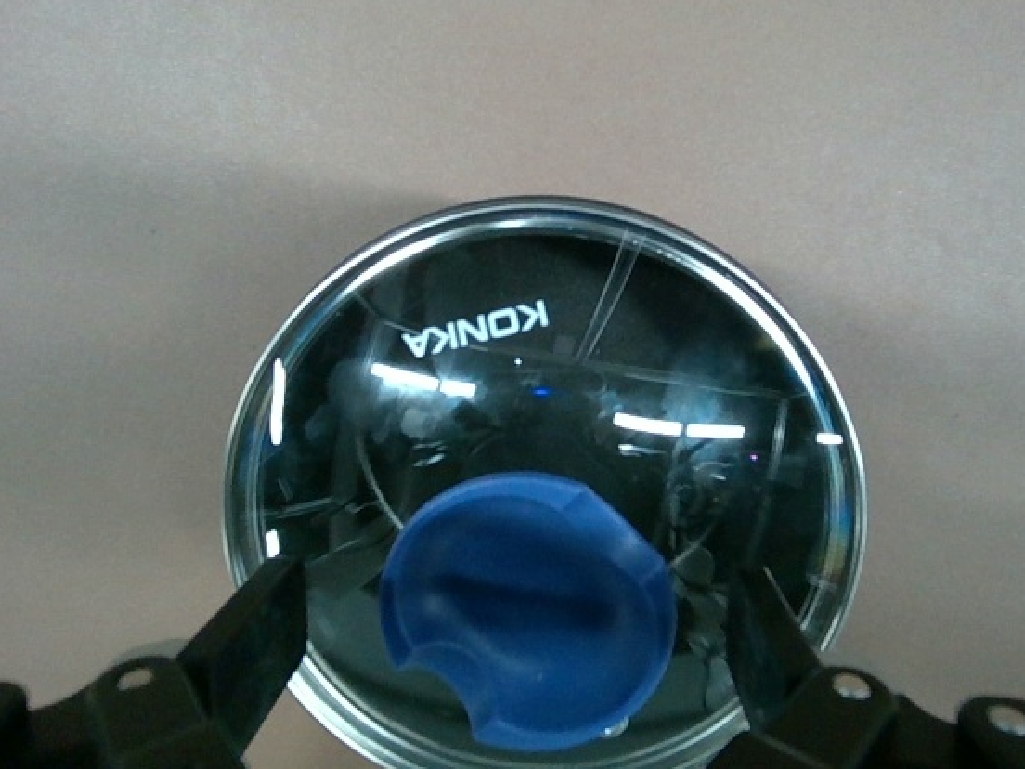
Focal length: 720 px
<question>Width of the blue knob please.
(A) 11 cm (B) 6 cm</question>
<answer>B</answer>
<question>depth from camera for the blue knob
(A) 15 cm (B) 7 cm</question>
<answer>A</answer>
